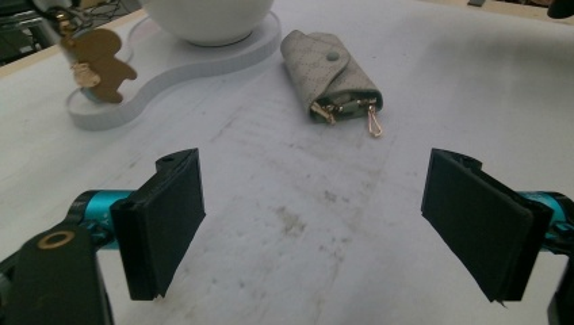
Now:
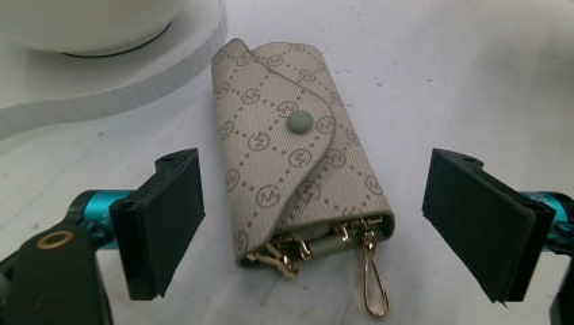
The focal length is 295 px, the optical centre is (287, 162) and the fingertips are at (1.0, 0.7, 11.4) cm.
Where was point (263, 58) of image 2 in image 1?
[311, 37]
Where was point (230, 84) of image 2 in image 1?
[295, 48]
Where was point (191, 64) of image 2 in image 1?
[266, 49]
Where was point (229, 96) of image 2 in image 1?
[295, 53]
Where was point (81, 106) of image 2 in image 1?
[212, 67]
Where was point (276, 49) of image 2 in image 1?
[316, 34]
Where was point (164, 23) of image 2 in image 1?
[249, 30]
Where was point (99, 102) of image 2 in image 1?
[220, 65]
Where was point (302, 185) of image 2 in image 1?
[336, 78]
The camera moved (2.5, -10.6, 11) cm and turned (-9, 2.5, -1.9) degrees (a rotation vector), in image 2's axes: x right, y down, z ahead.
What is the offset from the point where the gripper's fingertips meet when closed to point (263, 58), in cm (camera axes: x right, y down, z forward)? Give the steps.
In image 1: (311, 37)
Lens distortion: small
Corrected for the turn = (311, 37) rotated by (9, -2.5, 1.9) degrees = (305, -21)
Shift in y = -21 - 58 = -79 px
Pixels from centre = -21 - 162 = -183 px
Depth = (focal length × move down - pixels from centre × move ahead) / shift = (295 × (-10.6) - (-183) × 11) / (-79) = (-3127 - (-2013)) / (-79) = -1114 / (-79) = 14.1 cm
Right of the camera = (x - centre x) × depth / focal length = (263 - 287) × 14.1 / 295 = -1.1 cm
Down from the camera = (y - centre y) × depth / focal length = (58 - 162) × 14.1 / 295 = -5.0 cm
Offset = (right, down, depth) - fingertips = (-1.1, -5.0, 14.1) - (1.0, 0.7, 11.4) = (-2.1, -5.7, 2.7) cm
Would the fingertips close on that exact spot? no
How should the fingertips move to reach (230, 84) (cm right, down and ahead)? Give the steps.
In image 1: (295, 48)
Lens distortion: small
Corrected for the turn = (295, 48) rotated by (9, -2.5, 1.9) degrees = (287, -9)
Shift in y = -9 - 84 = -93 px
Pixels from centre = -9 - 162 = -171 px
Depth = (focal length × move down - pixels from centre × move ahead) / shift = (295 × (-10.6) - (-171) × 11) / (-93) = (-3127 - (-1881)) / (-93) = -1246 / (-93) = 13.4 cm
Right of the camera = (x - centre x) × depth / focal length = (230 - 287) × 13.4 / 295 = -2.6 cm
Down from the camera = (y - centre y) × depth / focal length = (84 - 162) × 13.4 / 295 = -3.5 cm
Offset = (right, down, depth) - fingertips = (-2.6, -3.5, 13.4) - (1.0, 0.7, 11.4) = (-3.6, -4.2, 2.0) cm
Would the fingertips close on that exact spot? no
